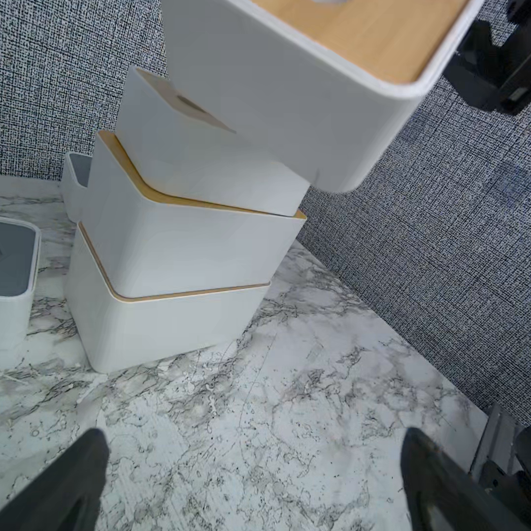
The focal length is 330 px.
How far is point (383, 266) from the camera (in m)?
0.792
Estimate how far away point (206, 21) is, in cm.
13.1
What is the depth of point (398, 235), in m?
0.765
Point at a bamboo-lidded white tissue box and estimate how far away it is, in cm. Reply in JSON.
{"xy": [188, 155], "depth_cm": 25.0}
